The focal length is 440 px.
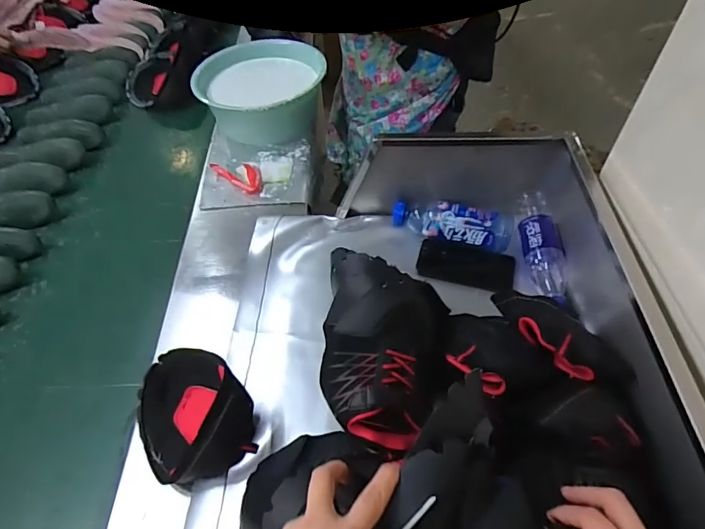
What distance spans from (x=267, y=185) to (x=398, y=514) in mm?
757

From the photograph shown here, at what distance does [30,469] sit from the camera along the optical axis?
0.694 m

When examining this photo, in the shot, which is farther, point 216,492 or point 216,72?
point 216,72

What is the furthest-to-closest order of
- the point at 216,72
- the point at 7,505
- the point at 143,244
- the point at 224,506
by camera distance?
the point at 216,72 > the point at 143,244 > the point at 7,505 > the point at 224,506

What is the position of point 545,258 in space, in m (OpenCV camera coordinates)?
(0.328, -0.009, 0.751)

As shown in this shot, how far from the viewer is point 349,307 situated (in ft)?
1.799

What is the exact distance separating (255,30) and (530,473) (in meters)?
1.332

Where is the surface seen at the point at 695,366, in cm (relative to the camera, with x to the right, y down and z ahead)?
(38.1, 11.3, 48.9)

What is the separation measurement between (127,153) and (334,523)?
1035 mm

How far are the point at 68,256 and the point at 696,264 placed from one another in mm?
1029

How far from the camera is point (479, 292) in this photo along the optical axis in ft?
2.526

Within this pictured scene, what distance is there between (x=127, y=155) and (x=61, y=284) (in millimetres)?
366

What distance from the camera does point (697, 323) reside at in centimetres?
48.7

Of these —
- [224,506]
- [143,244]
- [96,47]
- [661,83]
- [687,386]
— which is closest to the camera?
[687,386]

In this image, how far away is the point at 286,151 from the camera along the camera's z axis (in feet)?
3.366

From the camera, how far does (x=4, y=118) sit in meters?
1.137

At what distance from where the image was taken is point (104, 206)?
3.157ft

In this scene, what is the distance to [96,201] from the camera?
977 millimetres

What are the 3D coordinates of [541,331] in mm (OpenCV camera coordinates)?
(230, 81, 539)

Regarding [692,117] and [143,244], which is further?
[143,244]

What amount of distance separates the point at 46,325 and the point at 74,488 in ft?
0.954

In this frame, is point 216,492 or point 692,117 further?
point 216,492

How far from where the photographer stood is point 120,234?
927mm
